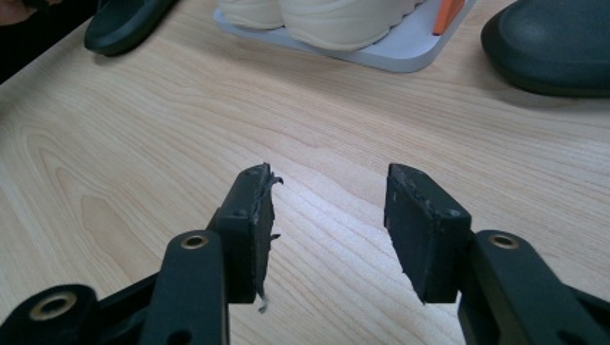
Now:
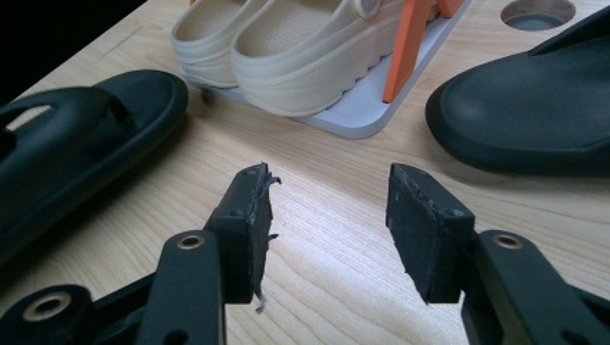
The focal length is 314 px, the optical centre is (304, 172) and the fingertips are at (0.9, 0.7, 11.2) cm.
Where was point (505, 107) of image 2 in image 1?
[572, 28]
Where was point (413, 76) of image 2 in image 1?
[462, 11]
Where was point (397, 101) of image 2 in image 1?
[448, 34]
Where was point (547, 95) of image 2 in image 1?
out of view
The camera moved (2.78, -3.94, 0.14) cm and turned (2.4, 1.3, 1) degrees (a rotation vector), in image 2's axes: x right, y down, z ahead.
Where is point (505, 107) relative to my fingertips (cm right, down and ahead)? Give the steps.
In image 1: (572, 28)
Lens distortion: small
Without the rotation = (572, 28) rotated by (-2.4, -1.3, -1) degrees = (553, 42)
Disparity in y = 42 − 107 = -65 px
Pixels from centre = 42 − 172 = -130 px
Depth = (focal length × move down − pixels from centre × move ahead) ÷ disparity = (314 × (-3.94) − (-130) × 0.14) ÷ (-65) = (-1237.16 − (-18.2)) ÷ (-65) = -1218.96 ÷ (-65) = 18.8 cm
Right of the camera ≈ 12.2 cm
Down from the camera ≈ -3.9 cm
From the fingertips = (right, down, depth) − fingertips = (12.2, -3.9, 18.8) − (0.9, 0.7, 11.2) = (11.3, -4.6, 7.6) cm
Between the fingers? no
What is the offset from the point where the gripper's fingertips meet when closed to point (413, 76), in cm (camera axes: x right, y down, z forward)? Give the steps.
In image 1: (462, 11)
Lens distortion: small
Without the rotation = (462, 11) rotated by (-2.4, -1.3, -1) degrees = (447, 26)
Disparity in y = 26 − 76 = -50 px
Pixels from centre = 26 − 172 = -146 px
Depth = (focal length × move down − pixels from centre × move ahead) ÷ disparity = (314 × (-3.94) − (-146) × 0.14) ÷ (-50) = (-1237.16 − (-20.44)) ÷ (-50) = -1216.72 ÷ (-50) = 24.3 cm
Right of the camera = (x − centre x) × depth ÷ focal length = (413 − 304) × 24.3 ÷ 314 = 8.4 cm
Down from the camera = (y − centre y) × depth ÷ focal length = (76 − 172) × 24.3 ÷ 314 = -7.4 cm
From the fingertips = (right, down, depth) − fingertips = (8.4, -7.4, 24.3) − (0.9, 0.7, 11.2) = (7.5, -8.1, 13.1) cm
Between the fingers? no
